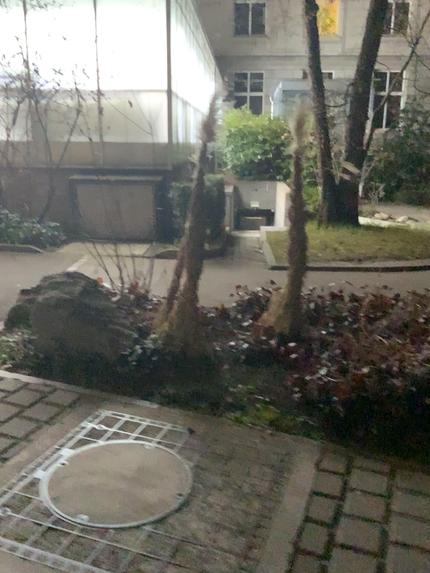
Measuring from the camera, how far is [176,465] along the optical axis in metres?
2.65

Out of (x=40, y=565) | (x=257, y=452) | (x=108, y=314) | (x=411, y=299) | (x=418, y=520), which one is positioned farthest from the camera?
(x=411, y=299)

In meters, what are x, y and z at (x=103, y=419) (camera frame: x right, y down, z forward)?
(-0.62, 0.73, 3.06)

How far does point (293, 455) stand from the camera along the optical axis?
2.80 meters

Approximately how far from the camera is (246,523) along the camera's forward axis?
2274 millimetres

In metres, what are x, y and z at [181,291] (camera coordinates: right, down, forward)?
(-0.22, 0.03, 3.70)

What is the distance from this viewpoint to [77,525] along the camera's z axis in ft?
7.20

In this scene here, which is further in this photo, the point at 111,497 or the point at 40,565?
the point at 111,497

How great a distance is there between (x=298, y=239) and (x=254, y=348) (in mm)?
863

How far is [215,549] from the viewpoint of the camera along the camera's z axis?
2.12 metres

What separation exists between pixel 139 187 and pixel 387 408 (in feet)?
8.84

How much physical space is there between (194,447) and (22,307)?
88.8 inches

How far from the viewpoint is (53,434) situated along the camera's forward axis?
2868 millimetres

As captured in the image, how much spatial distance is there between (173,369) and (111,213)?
1.59 m

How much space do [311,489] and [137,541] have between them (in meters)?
0.84

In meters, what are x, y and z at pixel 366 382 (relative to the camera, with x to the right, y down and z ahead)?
(0.88, 0.56, 3.23)

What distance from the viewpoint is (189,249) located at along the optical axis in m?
3.62

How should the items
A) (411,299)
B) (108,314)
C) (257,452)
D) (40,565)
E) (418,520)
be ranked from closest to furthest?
(40,565), (418,520), (257,452), (108,314), (411,299)

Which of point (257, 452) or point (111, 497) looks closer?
point (111, 497)

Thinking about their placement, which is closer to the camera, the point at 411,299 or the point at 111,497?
the point at 111,497

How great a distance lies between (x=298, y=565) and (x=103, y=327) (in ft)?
7.01

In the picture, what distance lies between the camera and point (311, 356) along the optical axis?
3544 mm

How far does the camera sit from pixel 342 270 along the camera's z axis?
16.0 ft
